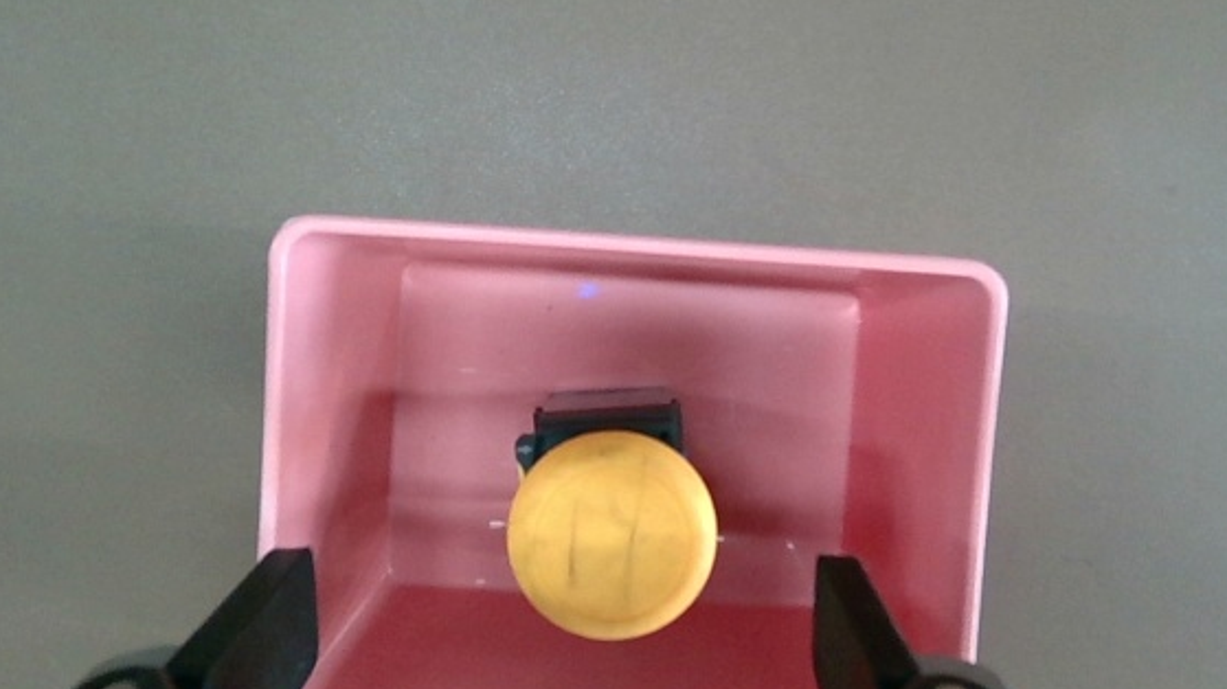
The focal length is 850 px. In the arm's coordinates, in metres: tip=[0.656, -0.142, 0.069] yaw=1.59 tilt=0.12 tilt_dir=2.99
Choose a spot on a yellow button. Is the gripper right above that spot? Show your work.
Yellow button: at (611, 527)
Spot straight below the gripper: (573, 575)
Offset right in the picture ≈ 0.008 m
Offset up in the picture ≈ 0.013 m
Picture right, in the arm's axes = (cos(yaw), sin(yaw)) = (cos(1.59), sin(1.59)) = (-0.019, 1.000)
Picture up, in the arm's axes = (-sin(yaw), cos(yaw)) = (-1.000, -0.019)
Move = offset right * picture right + offset up * picture up = 0.008 * (-0.019, 1.000) + 0.013 * (-1.000, -0.019) = (-0.013, 0.008) m
New position = tip + move = (0.656, -0.142) + (-0.013, 0.008) = (0.643, -0.134) m
Length of the move = sqrt((-0.013)^2 + 0.008^2) = 0.015 m
Lined up (within 0.02 m)? 0.015 < 0.02, so yes
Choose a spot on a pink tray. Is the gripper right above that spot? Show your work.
Pink tray: at (830, 374)
Spot straight below the gripper: (573, 575)
Offset right in the picture ≈ 0.070 m
Offset up in the picture ≈ 0.030 m
Picture right, in the arm's axes = (cos(yaw), sin(yaw)) = (cos(1.59), sin(1.59)) = (-0.019, 1.000)
Picture up, in the arm's axes = (-sin(yaw), cos(yaw)) = (-1.000, -0.019)
Move = offset right * picture right + offset up * picture up = 0.070 * (-0.019, 1.000) + 0.030 * (-1.000, -0.019) = (-0.031, 0.069) m
New position = tip + move = (0.656, -0.142) + (-0.031, 0.069) = (0.625, -0.073) m
Length of the move = sqrt((-0.031)^2 + 0.069^2) = 0.076 m
Lined up (within 0.02 m)? 0.076 >= 0.02, so no
